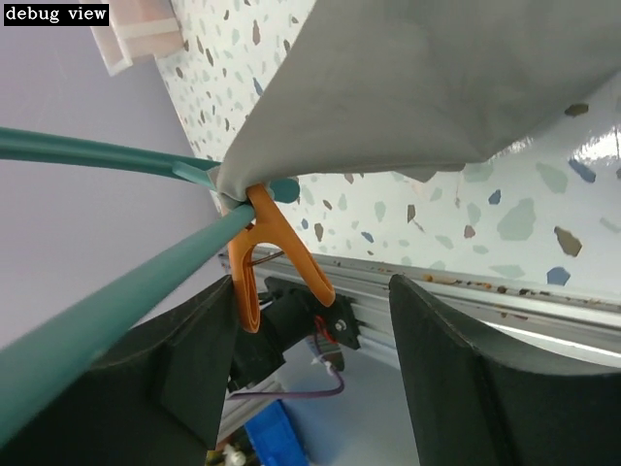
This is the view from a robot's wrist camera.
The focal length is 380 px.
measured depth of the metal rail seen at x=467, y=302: 298 mm.
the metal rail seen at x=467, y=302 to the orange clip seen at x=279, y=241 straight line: 225 mm.
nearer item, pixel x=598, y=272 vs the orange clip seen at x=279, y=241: The orange clip seen at x=279, y=241.
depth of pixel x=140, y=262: 670 mm.
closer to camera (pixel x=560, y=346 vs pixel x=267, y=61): Pixel x=560, y=346.
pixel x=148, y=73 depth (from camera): 659 mm.
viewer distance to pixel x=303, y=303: 501 mm.
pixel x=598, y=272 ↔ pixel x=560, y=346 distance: 64 mm.
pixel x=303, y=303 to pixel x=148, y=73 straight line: 490 mm.
